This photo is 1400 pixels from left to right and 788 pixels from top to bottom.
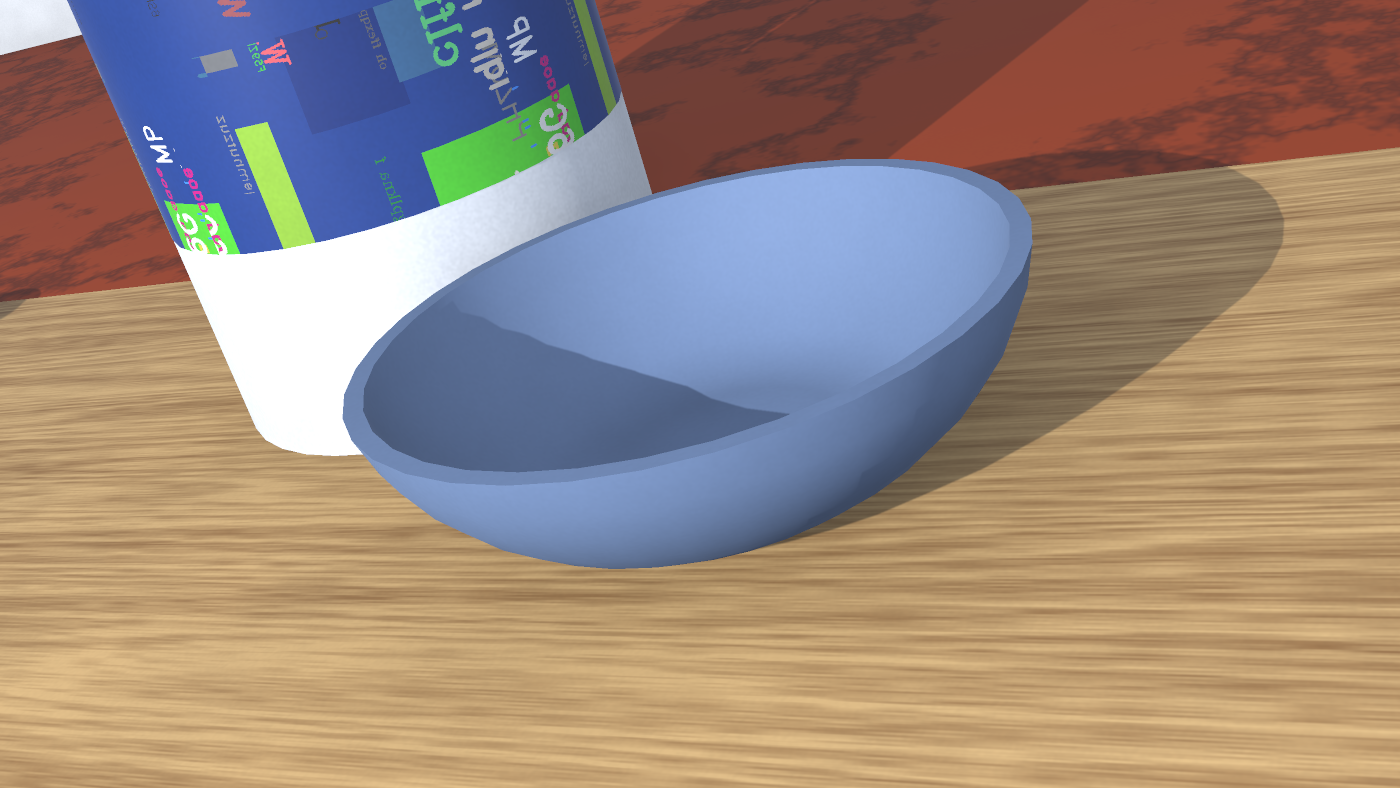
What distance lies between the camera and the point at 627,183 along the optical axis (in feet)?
0.960

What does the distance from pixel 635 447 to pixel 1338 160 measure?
0.450ft

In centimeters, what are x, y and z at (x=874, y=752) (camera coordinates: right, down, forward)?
(1.9, 3.9, 17.5)

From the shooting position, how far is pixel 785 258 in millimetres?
268

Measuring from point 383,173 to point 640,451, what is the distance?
0.063 meters

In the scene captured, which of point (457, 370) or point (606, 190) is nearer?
point (457, 370)

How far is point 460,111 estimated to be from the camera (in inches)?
10.29

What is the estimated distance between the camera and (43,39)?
0.940 meters

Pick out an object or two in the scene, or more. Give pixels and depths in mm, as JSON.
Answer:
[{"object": "bowl", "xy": [699, 362], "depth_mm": 266}]

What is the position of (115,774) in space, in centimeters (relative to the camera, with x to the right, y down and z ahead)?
(-7.8, 5.1, 21.3)

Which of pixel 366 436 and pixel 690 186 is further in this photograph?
pixel 690 186

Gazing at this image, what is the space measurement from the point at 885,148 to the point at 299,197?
0.148 metres

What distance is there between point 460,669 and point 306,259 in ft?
0.285

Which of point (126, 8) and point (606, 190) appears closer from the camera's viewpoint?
point (126, 8)

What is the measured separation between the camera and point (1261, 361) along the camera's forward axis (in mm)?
228

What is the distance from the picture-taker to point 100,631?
25.1 cm

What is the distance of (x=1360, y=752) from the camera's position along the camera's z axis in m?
0.156

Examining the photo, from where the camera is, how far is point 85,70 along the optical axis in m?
0.802
